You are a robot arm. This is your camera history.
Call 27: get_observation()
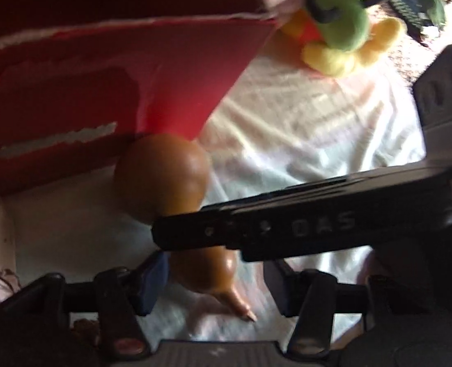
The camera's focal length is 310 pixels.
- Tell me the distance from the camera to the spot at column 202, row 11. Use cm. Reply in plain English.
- About 16 cm from the camera.
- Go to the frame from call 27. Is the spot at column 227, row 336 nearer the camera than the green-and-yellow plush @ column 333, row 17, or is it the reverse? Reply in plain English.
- The spot at column 227, row 336, it seems.
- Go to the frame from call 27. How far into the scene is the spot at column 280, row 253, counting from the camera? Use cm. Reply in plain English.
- About 11 cm.
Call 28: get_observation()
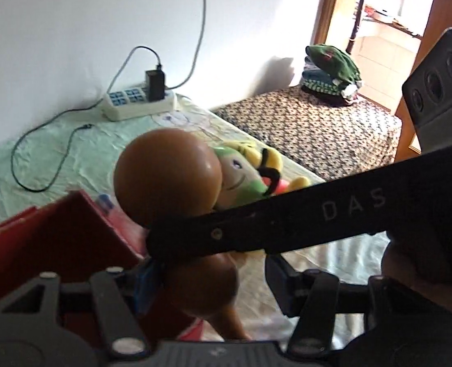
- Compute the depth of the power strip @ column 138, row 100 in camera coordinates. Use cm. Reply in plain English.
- Estimated at 65 cm.
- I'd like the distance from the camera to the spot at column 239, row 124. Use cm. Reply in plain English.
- The camera is 93 cm from the spot at column 239, row 124.
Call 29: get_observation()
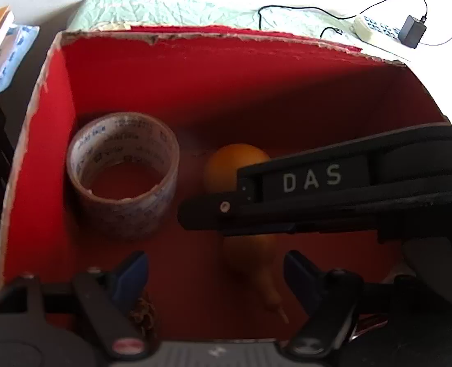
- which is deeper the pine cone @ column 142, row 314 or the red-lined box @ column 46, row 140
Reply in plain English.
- The pine cone is deeper.
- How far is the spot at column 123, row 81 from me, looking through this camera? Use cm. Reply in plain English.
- Maybe 20 cm.
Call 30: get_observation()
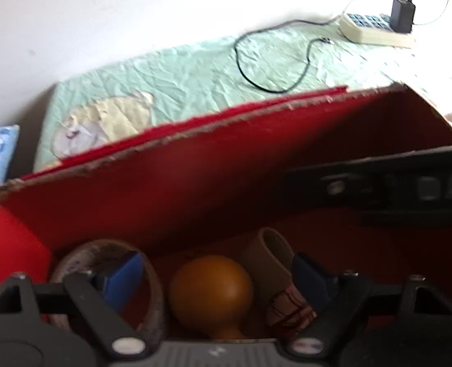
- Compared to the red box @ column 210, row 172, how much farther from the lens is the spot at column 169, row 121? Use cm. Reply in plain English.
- Just about 18 cm.
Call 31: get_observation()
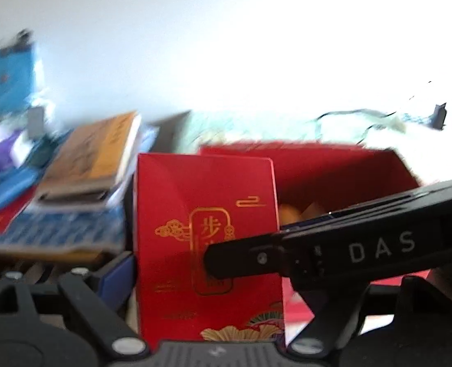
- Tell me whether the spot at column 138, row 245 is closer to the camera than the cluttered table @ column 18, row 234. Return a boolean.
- True
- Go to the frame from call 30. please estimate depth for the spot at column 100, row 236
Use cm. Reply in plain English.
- Roughly 20 cm.
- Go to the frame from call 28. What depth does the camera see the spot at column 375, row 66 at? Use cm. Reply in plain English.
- Around 213 cm.
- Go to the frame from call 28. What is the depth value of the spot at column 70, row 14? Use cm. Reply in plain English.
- Somewhere near 50 cm.
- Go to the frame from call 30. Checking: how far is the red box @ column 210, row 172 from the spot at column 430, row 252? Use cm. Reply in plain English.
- 18 cm
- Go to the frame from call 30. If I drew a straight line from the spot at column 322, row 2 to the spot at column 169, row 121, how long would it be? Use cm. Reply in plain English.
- I'd say 43 cm.
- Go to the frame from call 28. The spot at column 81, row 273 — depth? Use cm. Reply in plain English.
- Looks like 34 cm.
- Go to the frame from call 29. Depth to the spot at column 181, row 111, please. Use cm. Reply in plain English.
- Depth: 24 cm.
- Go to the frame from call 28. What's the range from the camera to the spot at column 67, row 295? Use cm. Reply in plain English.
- Estimated at 8 cm.
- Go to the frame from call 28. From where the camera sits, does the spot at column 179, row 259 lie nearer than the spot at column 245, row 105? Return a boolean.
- True
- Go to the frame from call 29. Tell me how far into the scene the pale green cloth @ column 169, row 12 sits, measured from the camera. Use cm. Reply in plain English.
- Looks like 45 cm.
